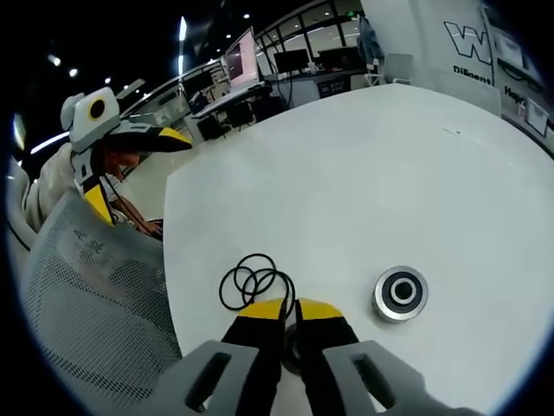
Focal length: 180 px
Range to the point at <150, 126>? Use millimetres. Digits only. 171
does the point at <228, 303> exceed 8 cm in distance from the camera Yep
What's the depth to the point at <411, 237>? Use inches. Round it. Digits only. 6
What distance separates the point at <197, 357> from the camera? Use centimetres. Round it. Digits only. 5
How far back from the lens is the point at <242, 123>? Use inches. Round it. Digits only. 132
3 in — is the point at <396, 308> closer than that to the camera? Nope
